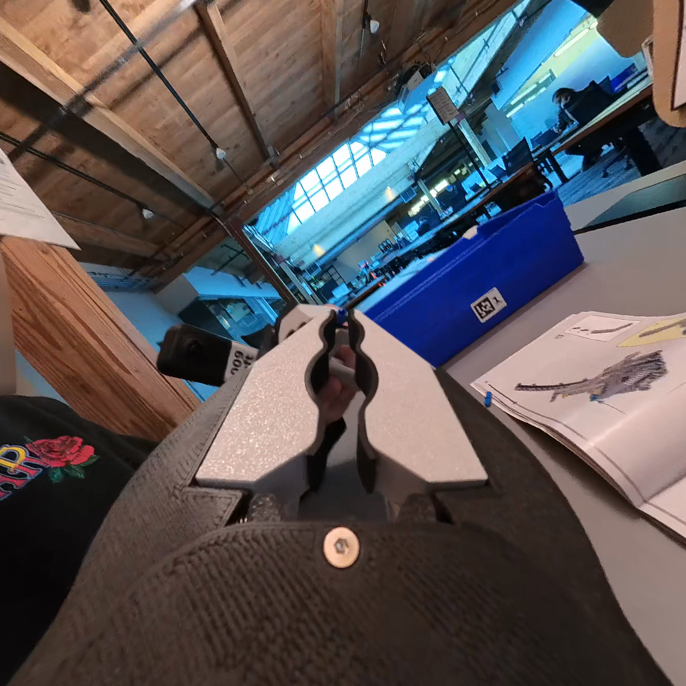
[request] In the actual world, point (95, 138) is how far from point (610, 54)? Reply in plain English.
[reply] It comes to 654 cm.
[request] So how far away from us is point (347, 89) in this picture? Reply in plain English.
[reply] It's about 439 cm away.
[request] How far off is point (175, 258) from point (75, 495)? Reply in plain English.
[reply] They're about 536 cm apart.
[request] If I'm looking through this camera, how far away is point (175, 258)? Reply in plain English.
[reply] It's roughly 480 cm from the lens.
[request] Find the real distance, not the image one, between point (8, 193) and point (347, 89). Reply in plain English.
[reply] Around 501 cm, point to point.
[request] Report the depth value at point (610, 54). Reply in plain English.
[reply] Maybe 414 cm.
[request] Is distance camera to point (137, 277) smaller than 900 cm?
[reply] Yes
[request] What's the camera's distance to point (75, 495)? Reply in plain English.
[reply] I'd estimate 27 cm.
